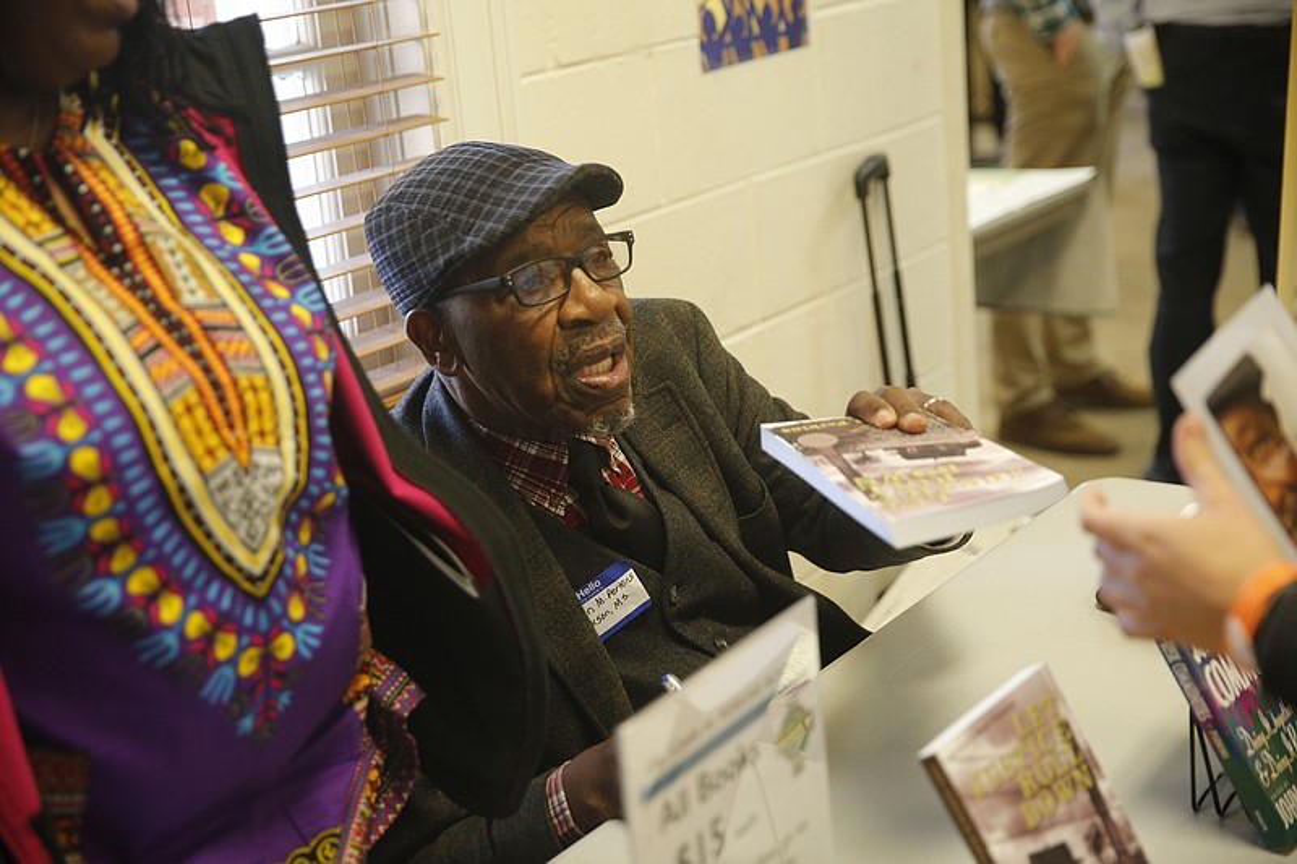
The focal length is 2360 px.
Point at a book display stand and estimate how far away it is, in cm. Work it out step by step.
Pixel: (1208, 774)
Edges: (1189, 712), (1221, 817)
Apparent span = sqrt((1221 - 1189)**2 + (817 - 712)**2) = 110 px
Real span ~ 8.4 cm
Distance from the camera = focal length * real span / apparent span = 2360 * 8.4 / 110 = 180.2 cm
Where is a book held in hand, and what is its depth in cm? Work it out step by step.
Pixel: (913, 475)
Edges: (764, 446), (1059, 498)
Apparent span = sqrt((1059 - 764)**2 + (498 - 446)**2) = 300 px
Real span ~ 23.2 cm
Distance from the camera = focal length * real span / apparent span = 2360 * 23.2 / 300 = 182.5 cm
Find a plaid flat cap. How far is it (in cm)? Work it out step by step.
Pixel: (469, 209)
Edges: (372, 255), (608, 167)
Apparent span = sqrt((608 - 372)**2 + (255 - 167)**2) = 252 px
Real span ~ 22.6 cm
Distance from the camera = focal length * real span / apparent span = 2360 * 22.6 / 252 = 211.7 cm
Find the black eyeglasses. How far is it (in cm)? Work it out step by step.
Pixel: (558, 271)
Edges: (438, 299), (634, 242)
Apparent span = sqrt((634 - 438)**2 + (299 - 242)**2) = 204 px
Real span ~ 18.3 cm
Distance from the camera = focal length * real span / apparent span = 2360 * 18.3 / 204 = 211.7 cm
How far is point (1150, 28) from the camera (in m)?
3.59
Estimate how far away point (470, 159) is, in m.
2.13
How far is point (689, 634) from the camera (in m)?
2.19
